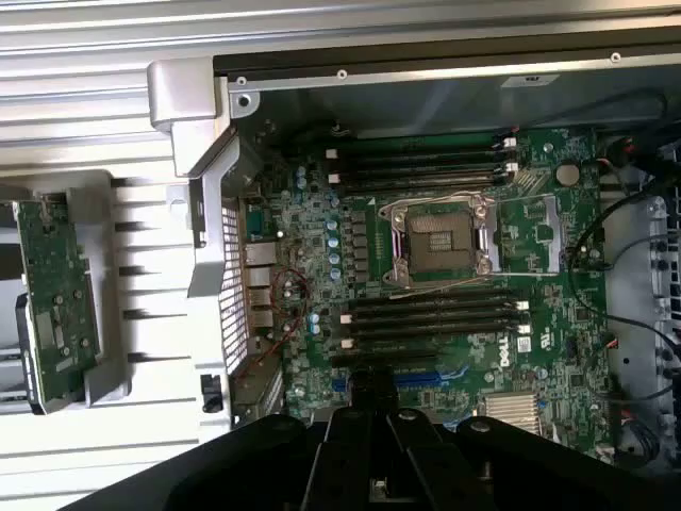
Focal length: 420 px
Q1. Between the surface at column 186, row 479 and the surface at column 73, row 359, how much farther out is the latter?
A1. 25.0 cm.

Q2. What distance is the motherboard at pixel column 554, row 351 from the camera at?
A2. 36.0 cm.

Q3. Could you estimate how far the surface at column 584, row 389 is from the camera?
A3. 36.1 cm.

Q4. Depth estimate for the surface at column 662, row 72, please.
A4. 22.6 cm.

Q5. Estimate how far from the lens the surface at column 495, row 298 is.
A5. 35.9 cm.

